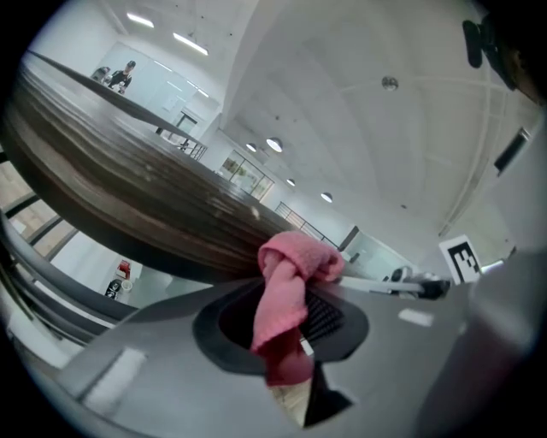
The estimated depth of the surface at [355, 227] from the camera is 17.3 feet.
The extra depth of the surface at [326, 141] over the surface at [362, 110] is 6.1 feet.
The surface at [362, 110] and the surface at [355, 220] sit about 13.2 feet from each other.
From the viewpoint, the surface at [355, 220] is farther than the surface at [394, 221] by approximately 3.9 feet.
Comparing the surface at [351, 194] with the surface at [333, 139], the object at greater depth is the surface at [351, 194].
